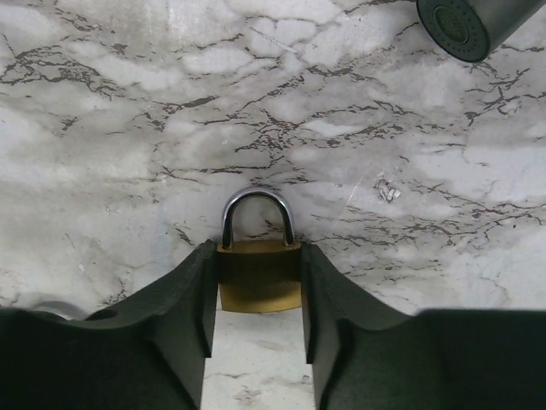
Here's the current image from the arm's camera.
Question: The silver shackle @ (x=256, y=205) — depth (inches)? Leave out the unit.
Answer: 5.7

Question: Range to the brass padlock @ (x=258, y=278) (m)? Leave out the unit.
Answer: 0.139

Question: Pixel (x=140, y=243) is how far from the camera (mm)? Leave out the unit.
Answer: 151

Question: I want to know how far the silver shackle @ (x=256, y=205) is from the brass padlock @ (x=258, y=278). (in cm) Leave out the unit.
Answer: 3.1

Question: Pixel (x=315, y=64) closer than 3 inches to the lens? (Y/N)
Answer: N.

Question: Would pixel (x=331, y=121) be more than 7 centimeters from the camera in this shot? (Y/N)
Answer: Y.

